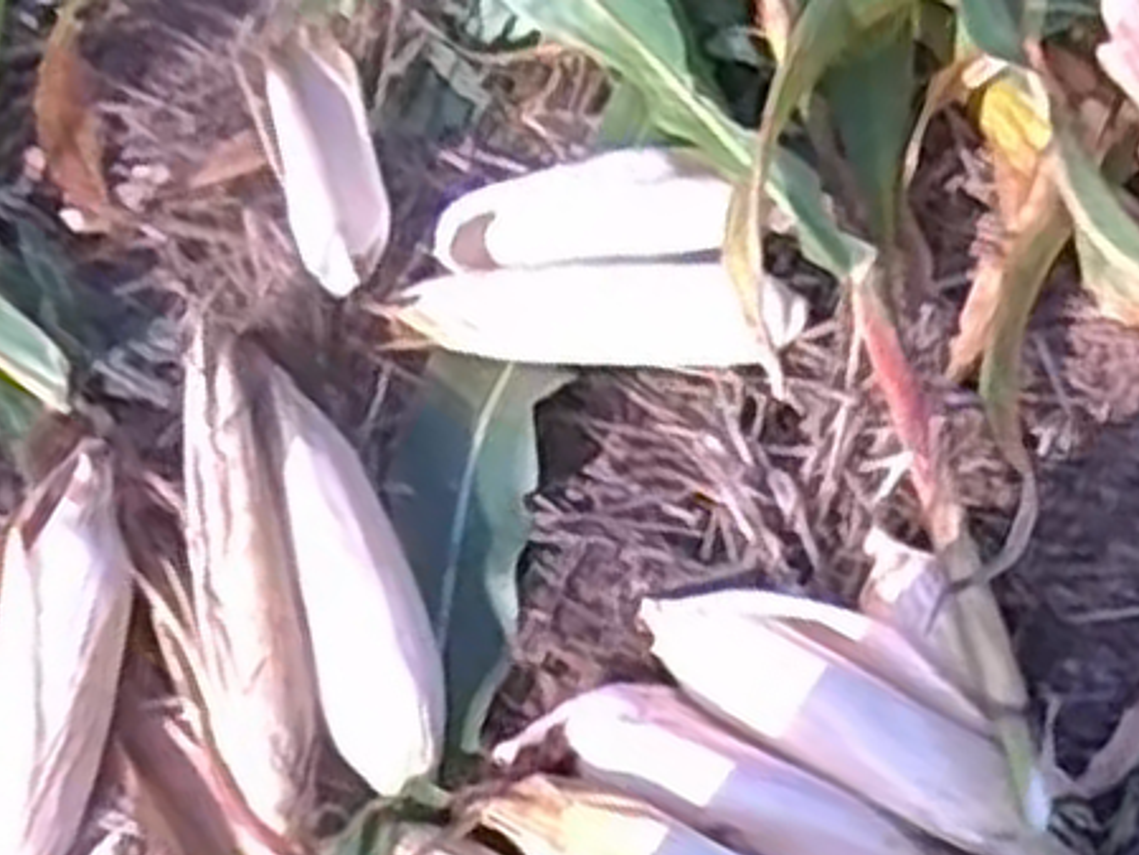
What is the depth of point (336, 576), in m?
0.902
